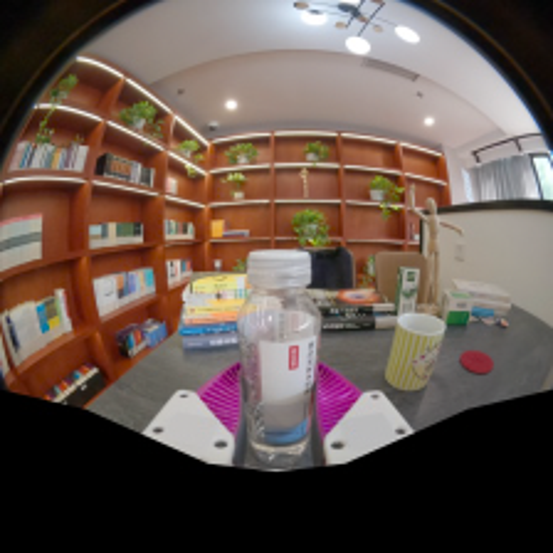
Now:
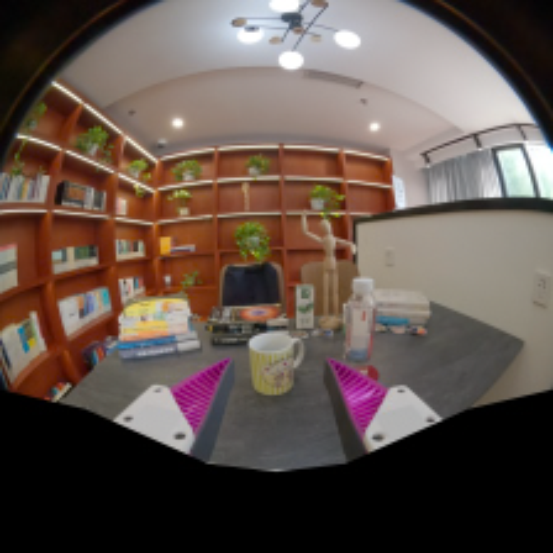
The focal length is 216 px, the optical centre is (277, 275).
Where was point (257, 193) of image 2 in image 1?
[316, 181]
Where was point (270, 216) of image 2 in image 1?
[329, 204]
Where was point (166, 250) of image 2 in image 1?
[218, 234]
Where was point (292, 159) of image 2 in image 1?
[350, 148]
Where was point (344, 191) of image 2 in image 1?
[402, 184]
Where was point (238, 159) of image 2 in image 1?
[295, 145]
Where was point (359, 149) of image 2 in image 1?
[414, 143]
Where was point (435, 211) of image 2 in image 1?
[504, 206]
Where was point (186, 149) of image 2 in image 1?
[240, 132]
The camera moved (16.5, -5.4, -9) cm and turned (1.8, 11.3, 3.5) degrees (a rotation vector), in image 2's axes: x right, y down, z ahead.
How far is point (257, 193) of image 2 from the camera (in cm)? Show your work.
Match in image 1: (316, 181)
Lens distortion: too large to triangulate
Estimated depth ≈ 258.7 cm
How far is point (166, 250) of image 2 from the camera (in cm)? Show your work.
Match in image 1: (218, 234)
Lens distortion: too large to triangulate
Estimated depth ≈ 250.4 cm
